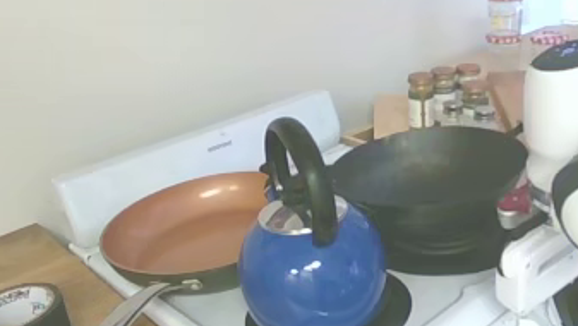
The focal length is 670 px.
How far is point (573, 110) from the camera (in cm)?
58.2
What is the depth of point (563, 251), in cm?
67.8
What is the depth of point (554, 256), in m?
0.672
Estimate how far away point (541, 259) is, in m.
0.655
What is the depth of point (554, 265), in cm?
67.3
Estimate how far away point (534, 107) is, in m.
0.604
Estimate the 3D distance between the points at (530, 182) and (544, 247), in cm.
6.4
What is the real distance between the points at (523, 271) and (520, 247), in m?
0.023
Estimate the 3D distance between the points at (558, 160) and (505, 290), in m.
0.147
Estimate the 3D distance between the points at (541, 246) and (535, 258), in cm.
1.3
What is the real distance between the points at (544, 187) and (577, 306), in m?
0.182
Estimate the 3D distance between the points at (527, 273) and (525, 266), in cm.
0.9
